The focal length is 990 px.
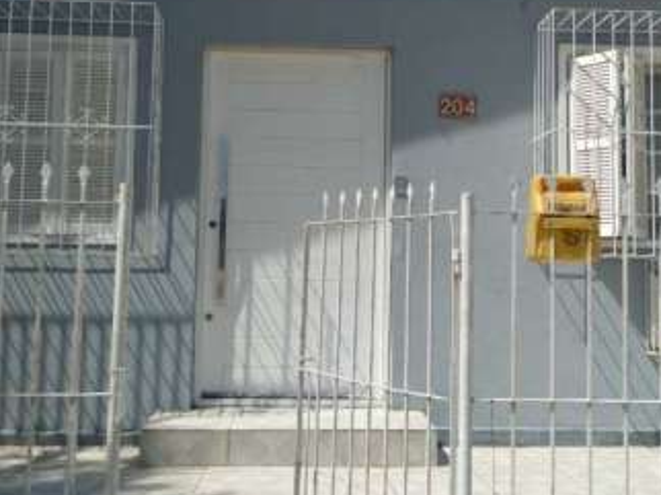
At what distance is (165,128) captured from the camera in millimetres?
6468

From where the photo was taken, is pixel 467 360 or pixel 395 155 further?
pixel 395 155

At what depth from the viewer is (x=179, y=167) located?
6.47 meters

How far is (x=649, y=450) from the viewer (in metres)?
6.42

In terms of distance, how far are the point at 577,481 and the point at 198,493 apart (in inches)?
82.1

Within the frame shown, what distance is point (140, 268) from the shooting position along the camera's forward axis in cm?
647

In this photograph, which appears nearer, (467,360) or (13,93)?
(467,360)

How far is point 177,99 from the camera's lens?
648cm

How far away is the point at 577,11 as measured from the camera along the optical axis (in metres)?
6.47

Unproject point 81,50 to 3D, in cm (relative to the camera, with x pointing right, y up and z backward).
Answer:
(-165, 130, -651)

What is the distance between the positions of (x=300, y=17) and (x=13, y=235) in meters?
2.33

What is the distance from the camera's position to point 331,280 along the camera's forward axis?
674 cm

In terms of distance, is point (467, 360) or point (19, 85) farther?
point (19, 85)

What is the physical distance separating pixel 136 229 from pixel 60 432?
1.36 meters

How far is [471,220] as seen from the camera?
341 centimetres

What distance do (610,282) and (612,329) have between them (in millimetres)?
311

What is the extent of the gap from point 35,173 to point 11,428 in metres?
1.62

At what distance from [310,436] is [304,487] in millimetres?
618

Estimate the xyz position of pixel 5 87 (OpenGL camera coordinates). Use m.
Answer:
(-2.13, 1.05, -6.47)

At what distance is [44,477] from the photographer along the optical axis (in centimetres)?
559

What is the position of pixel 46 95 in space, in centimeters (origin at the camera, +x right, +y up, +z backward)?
(-186, 100, -649)
